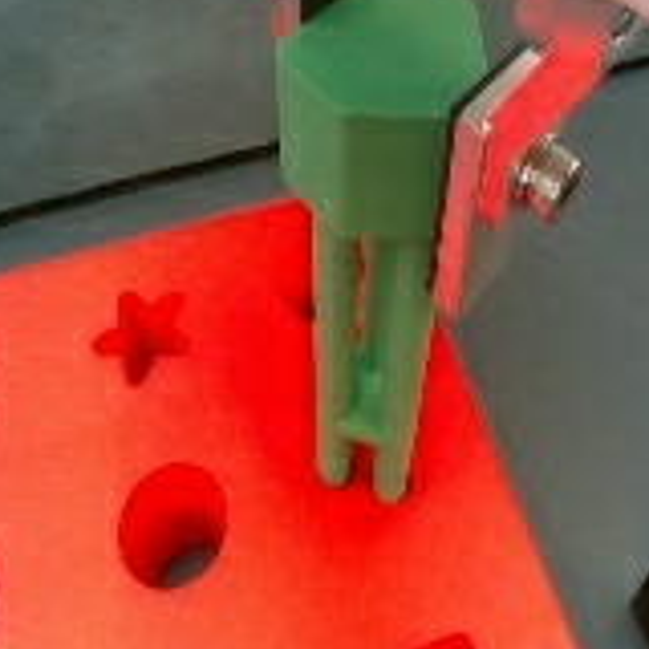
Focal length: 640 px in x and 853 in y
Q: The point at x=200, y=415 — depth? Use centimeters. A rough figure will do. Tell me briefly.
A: About 23 centimetres.
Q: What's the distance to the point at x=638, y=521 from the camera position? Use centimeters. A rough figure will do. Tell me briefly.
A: About 26 centimetres.
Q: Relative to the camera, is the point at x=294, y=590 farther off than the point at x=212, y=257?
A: no
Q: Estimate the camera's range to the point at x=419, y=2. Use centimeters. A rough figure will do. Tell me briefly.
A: 14 centimetres or so.
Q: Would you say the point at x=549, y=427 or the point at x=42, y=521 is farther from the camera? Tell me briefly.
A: The more distant is the point at x=549, y=427.
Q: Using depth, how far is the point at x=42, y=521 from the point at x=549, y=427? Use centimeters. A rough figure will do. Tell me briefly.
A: ~21 centimetres
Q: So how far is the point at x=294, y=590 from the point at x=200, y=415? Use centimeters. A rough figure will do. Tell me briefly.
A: They're about 6 centimetres apart.
